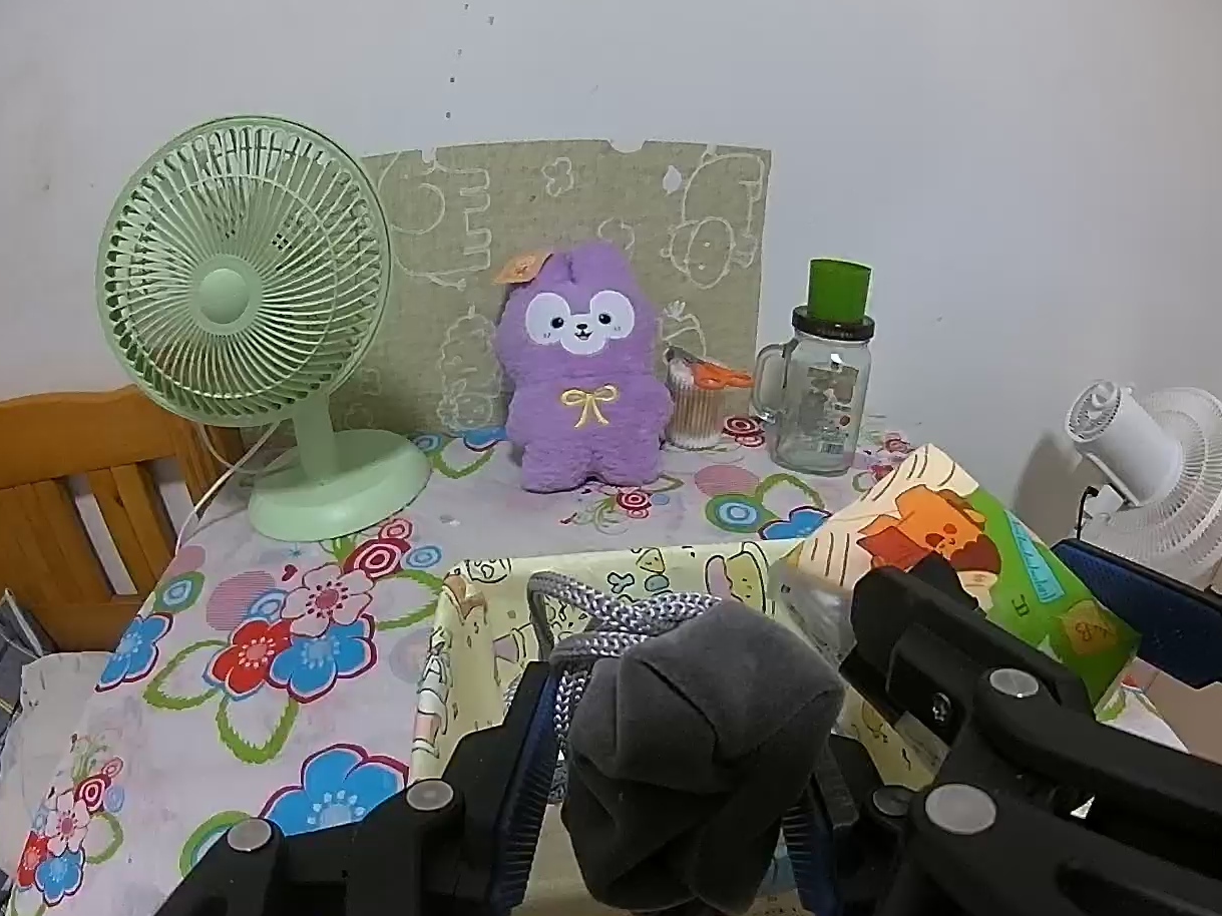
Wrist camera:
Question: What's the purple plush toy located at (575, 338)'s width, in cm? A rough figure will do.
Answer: about 12 centimetres

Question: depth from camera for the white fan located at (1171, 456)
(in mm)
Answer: about 565 millimetres

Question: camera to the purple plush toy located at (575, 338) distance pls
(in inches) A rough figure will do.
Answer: about 19 inches

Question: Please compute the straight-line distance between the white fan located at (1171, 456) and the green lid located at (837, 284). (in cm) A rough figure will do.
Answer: about 51 centimetres

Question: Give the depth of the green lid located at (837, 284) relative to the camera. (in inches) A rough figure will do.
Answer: about 18 inches

